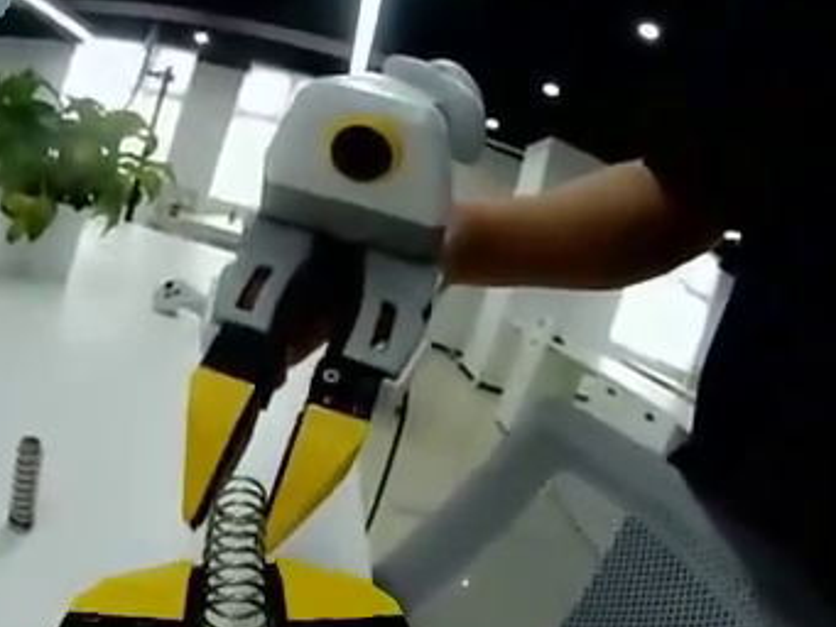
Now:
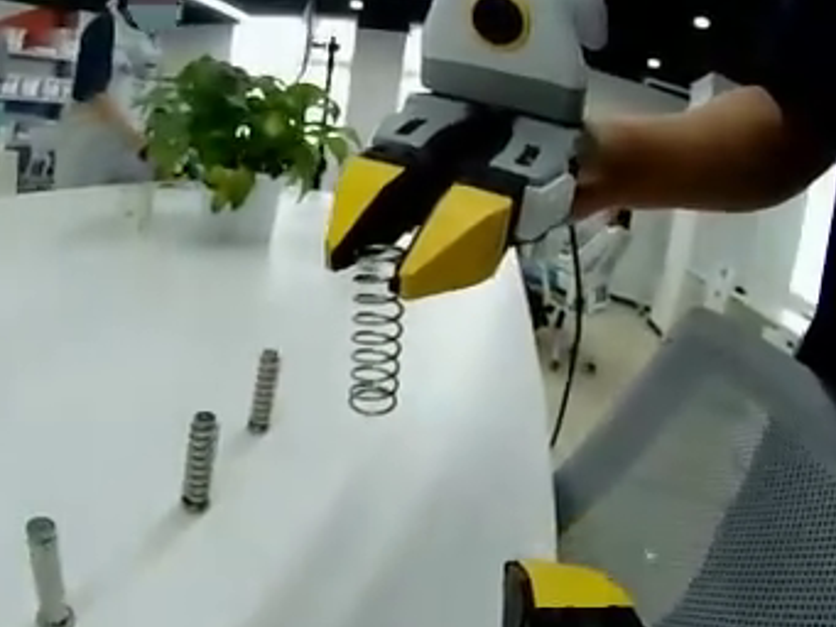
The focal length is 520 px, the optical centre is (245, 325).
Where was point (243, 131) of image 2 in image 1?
[52, 154]
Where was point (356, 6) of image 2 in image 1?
[200, 39]
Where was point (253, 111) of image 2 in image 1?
[64, 134]
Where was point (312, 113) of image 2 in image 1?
[130, 144]
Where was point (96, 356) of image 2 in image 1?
out of view
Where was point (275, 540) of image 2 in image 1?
out of view
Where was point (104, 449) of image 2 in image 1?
out of view
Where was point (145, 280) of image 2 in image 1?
out of view
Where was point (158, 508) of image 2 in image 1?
out of view
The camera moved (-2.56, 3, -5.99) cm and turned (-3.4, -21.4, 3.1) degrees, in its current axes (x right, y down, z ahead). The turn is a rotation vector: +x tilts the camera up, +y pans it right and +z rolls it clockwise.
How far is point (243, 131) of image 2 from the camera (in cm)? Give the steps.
Match in image 1: (52, 154)
Lens distortion: too large to triangulate
Estimated depth ≈ 84.4 cm
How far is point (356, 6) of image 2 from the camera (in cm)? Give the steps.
Match in image 1: (200, 39)
Lens distortion: too large to triangulate
Estimated depth ≈ 479.6 cm
